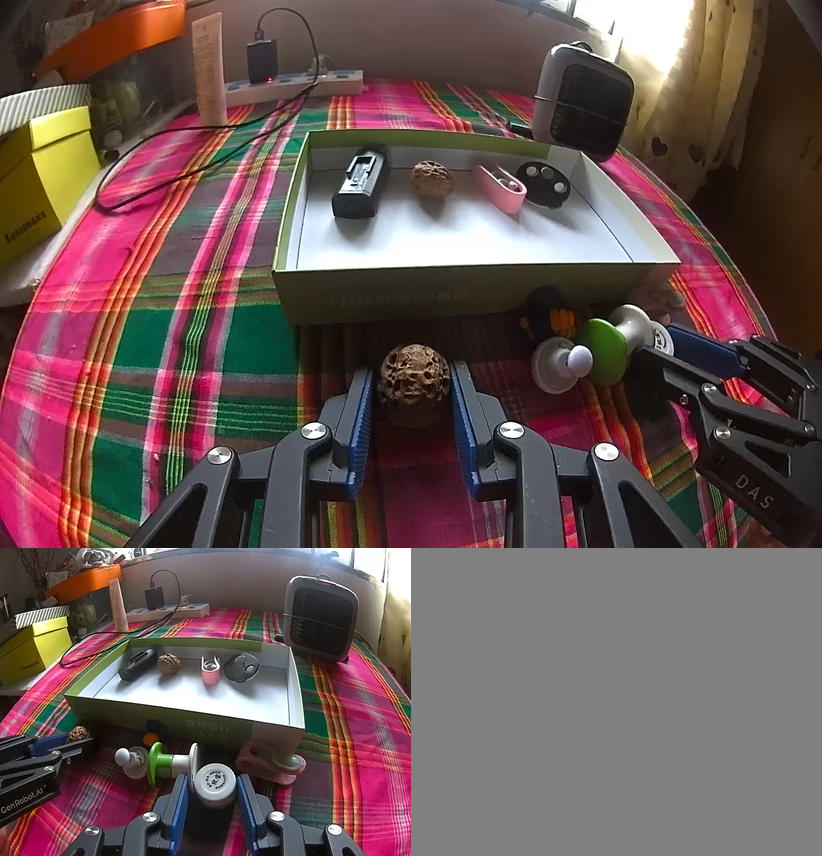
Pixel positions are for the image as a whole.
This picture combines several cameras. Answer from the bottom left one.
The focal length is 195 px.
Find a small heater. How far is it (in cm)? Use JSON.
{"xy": [321, 616], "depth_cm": 21.6}
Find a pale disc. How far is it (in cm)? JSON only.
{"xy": [290, 762], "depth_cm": 12.5}
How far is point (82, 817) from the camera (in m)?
0.121
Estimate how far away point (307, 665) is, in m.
0.253
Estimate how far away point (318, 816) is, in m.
0.117
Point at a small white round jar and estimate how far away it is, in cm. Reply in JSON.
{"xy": [216, 782], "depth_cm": 11.8}
